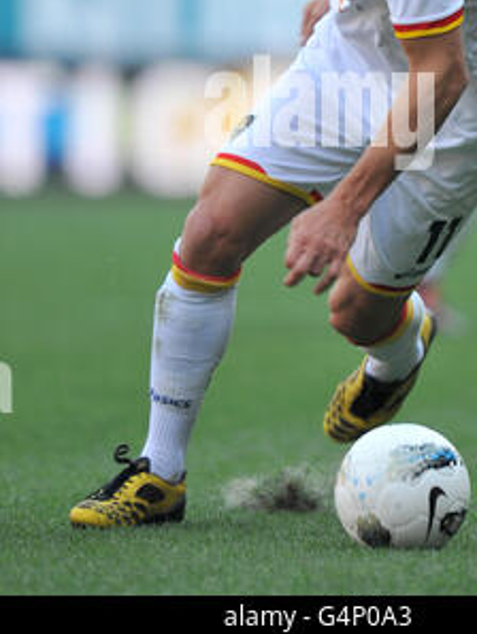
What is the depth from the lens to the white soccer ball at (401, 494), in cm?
435.2
